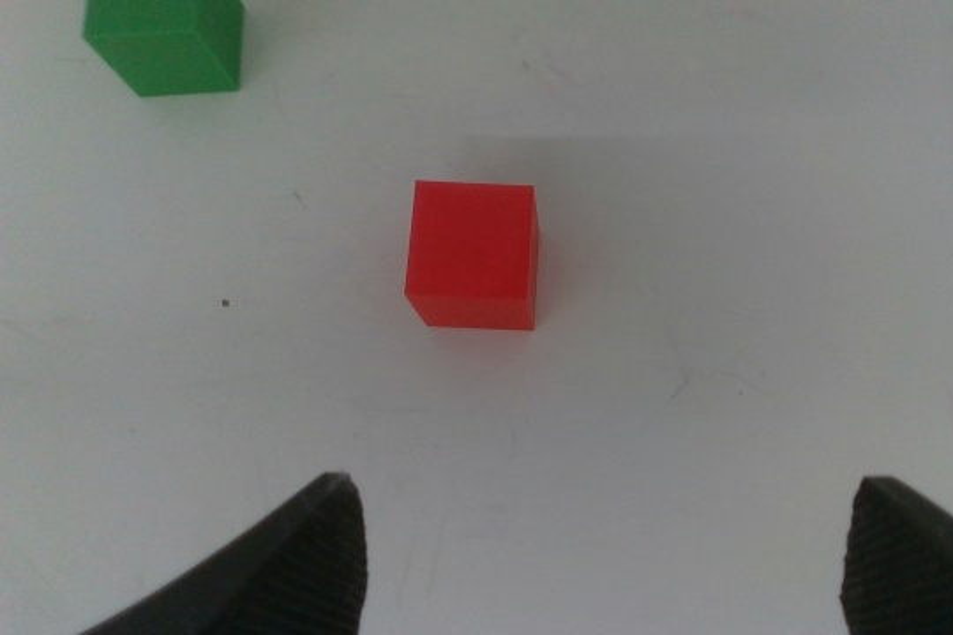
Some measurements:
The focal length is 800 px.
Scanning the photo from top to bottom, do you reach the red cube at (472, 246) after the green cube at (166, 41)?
Yes
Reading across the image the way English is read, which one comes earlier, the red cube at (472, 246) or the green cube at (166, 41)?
The green cube
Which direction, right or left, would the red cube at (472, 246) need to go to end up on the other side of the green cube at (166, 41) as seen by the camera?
Left
